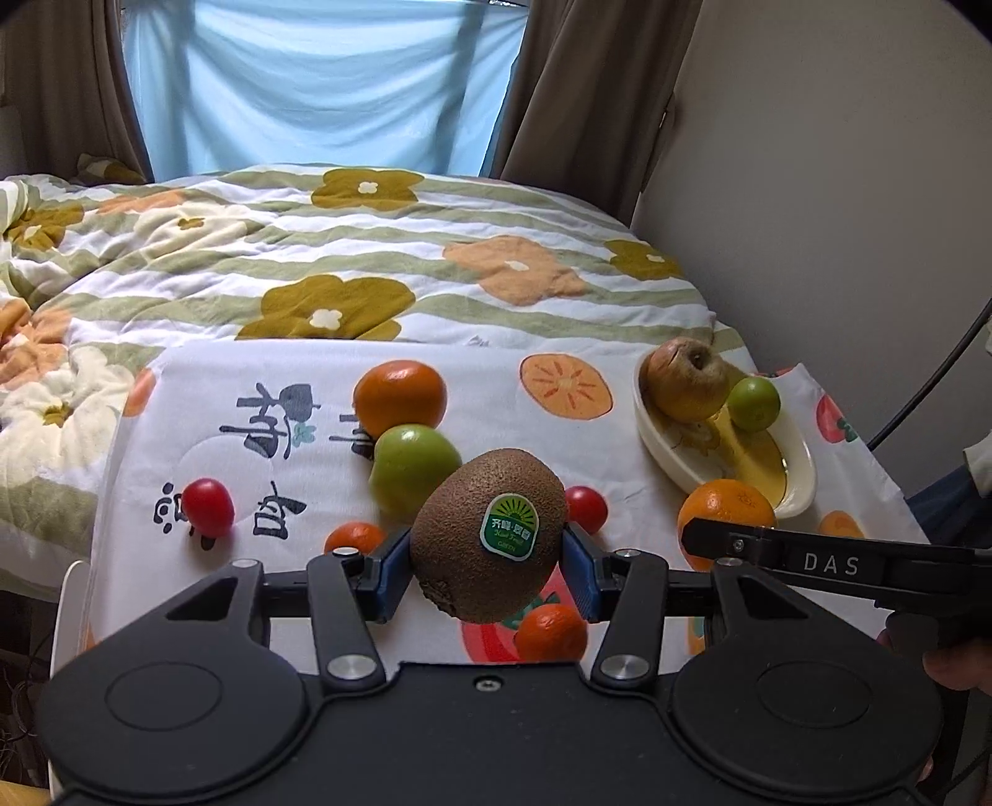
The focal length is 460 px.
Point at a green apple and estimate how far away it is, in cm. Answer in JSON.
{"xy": [411, 463], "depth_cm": 24.9}
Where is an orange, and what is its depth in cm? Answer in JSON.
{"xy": [397, 393], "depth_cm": 28.6}
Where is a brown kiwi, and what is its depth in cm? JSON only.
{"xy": [473, 583], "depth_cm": 12.9}
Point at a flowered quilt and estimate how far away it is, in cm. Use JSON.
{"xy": [111, 275], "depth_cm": 65.2}
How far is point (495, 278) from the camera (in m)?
0.858
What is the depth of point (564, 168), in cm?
137.9
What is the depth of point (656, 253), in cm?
112.6
